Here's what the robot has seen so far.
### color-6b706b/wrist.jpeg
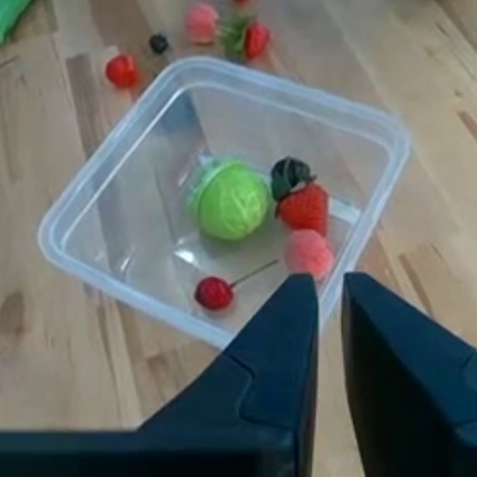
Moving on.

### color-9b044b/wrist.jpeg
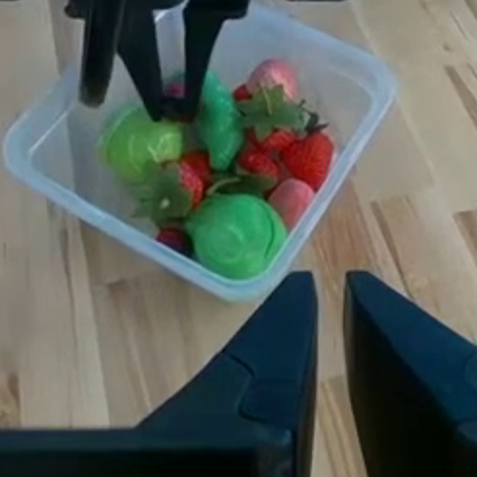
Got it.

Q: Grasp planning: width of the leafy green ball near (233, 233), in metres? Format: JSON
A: {"answer_m": 0.051}
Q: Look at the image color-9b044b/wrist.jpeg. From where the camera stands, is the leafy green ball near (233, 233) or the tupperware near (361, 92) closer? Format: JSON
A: {"answer": "leafy green ball"}
